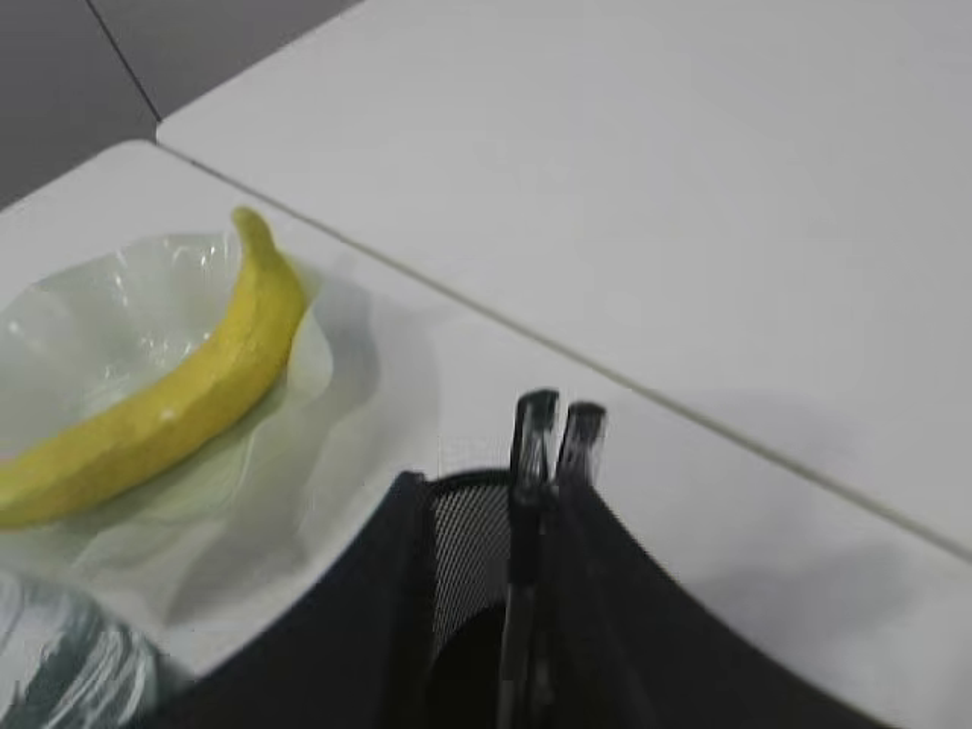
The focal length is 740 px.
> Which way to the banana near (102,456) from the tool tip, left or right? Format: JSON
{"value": "left"}
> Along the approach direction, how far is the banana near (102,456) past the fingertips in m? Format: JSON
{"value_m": 0.205}
